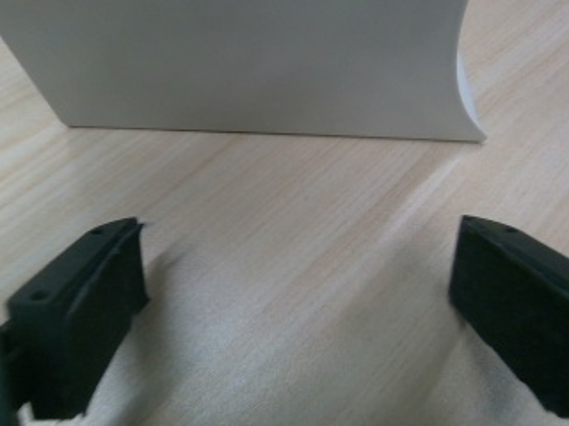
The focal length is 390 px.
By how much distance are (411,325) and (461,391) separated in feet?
0.060

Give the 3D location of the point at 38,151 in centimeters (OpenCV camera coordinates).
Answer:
(-8.1, -2.0, 12.2)

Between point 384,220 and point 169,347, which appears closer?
point 169,347

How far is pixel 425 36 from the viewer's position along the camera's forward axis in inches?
3.71

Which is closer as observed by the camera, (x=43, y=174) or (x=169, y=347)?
(x=169, y=347)

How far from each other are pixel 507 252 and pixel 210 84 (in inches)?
3.34

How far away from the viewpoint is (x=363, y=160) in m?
0.127

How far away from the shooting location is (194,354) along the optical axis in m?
0.097

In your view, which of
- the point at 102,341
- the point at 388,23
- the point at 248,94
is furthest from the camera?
the point at 248,94

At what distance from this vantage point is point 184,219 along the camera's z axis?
0.374 ft

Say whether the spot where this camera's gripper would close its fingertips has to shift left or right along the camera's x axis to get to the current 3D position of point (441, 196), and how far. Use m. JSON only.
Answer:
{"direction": "right", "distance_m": 0.046}

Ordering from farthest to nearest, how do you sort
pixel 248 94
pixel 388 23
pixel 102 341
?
pixel 248 94
pixel 388 23
pixel 102 341

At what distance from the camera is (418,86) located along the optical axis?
0.108m

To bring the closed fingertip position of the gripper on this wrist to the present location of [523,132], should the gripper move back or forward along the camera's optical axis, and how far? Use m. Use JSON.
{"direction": "forward", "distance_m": 0.022}

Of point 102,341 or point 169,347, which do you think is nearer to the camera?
point 102,341

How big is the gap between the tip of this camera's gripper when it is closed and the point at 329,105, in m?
0.041

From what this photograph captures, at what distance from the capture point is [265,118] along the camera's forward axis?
0.399 feet

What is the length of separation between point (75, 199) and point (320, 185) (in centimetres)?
7.6

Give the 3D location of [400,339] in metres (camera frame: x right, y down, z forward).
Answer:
(0.030, 0.033, 0.101)

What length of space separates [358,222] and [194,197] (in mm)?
50

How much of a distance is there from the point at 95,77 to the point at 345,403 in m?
0.111

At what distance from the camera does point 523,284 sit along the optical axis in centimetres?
7.2

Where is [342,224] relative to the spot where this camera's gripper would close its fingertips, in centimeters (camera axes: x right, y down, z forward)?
(1.5, -0.4, 0.2)

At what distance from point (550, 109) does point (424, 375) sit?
106 millimetres

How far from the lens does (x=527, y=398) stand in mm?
96

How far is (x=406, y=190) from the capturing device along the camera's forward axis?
0.123 m

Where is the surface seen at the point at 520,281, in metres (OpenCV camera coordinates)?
(0.043, 0.012, 0.073)
